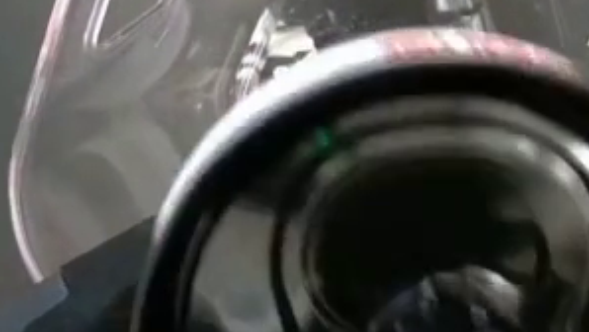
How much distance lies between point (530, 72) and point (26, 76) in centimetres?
19.8

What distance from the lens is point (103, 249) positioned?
0.08 metres

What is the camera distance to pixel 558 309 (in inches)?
2.83

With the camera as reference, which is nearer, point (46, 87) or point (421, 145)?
point (421, 145)

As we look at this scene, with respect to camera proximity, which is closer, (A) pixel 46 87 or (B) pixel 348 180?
(B) pixel 348 180

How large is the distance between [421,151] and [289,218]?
0.02m

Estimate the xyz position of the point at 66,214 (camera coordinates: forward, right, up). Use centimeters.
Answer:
(23.4, -8.0, -1.7)

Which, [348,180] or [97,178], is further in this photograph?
[97,178]

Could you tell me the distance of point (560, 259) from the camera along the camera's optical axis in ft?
0.23

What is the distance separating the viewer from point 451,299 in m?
0.07

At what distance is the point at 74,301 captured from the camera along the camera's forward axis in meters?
0.07

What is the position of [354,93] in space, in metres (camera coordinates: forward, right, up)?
(0.069, 0.007, 0.008)

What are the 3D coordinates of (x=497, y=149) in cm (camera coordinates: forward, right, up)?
(7.0, 2.3, 0.2)

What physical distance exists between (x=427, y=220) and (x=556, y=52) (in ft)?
0.49

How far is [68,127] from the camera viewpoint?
0.23 metres

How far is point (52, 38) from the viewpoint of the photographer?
0.723 feet

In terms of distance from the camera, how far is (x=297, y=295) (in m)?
0.07

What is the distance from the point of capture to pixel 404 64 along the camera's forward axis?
6.7 cm

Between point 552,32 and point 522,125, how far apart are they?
0.14 m

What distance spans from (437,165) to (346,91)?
0.01m
